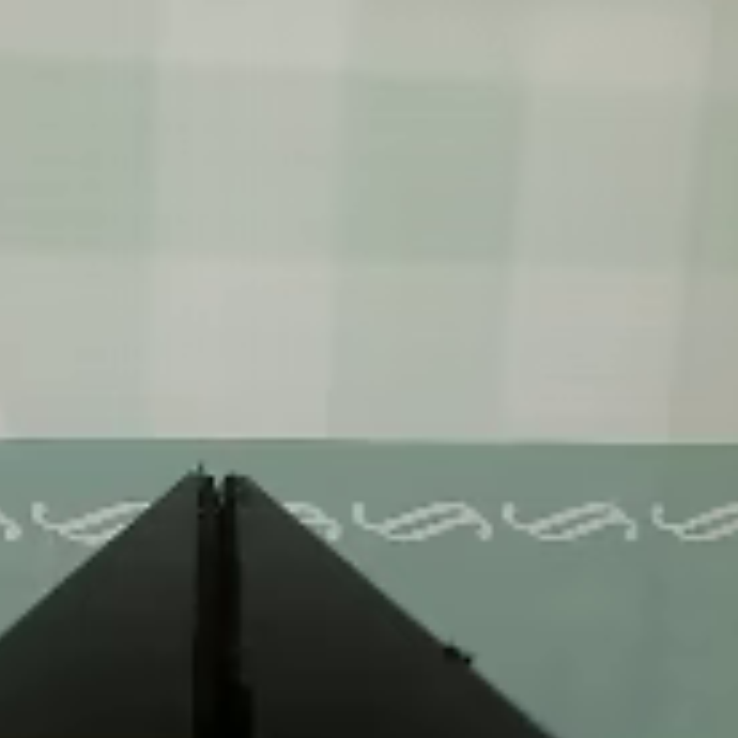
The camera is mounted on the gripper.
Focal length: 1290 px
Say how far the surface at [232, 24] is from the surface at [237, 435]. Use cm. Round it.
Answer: About 9 cm
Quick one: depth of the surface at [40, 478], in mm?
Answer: About 267 mm
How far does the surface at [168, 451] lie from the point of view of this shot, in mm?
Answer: About 272 mm
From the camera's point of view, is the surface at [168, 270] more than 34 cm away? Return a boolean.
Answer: False
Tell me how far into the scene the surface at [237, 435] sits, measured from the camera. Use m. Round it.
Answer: About 0.28 m
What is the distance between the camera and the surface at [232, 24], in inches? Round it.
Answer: About 10 in
